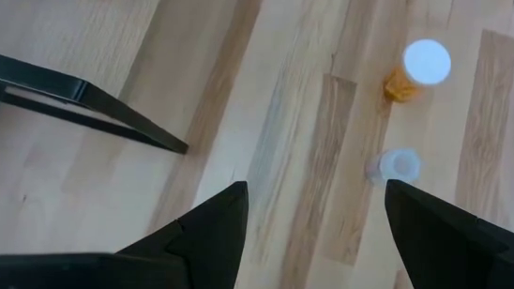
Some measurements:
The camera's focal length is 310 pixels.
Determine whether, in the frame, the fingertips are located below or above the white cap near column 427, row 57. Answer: below
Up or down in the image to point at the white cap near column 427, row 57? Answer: up
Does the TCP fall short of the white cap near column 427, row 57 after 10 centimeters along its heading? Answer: yes
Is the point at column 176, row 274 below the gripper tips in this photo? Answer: yes
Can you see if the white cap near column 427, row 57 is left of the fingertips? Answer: no
